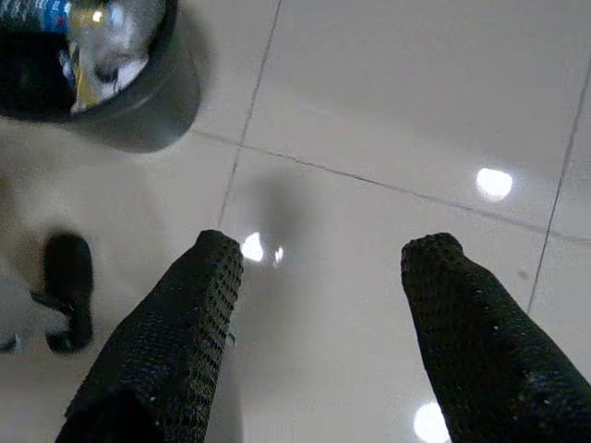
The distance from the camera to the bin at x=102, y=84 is 46 cm.
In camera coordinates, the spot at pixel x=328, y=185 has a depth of 63 cm.
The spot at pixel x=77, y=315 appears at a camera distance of 54 cm.
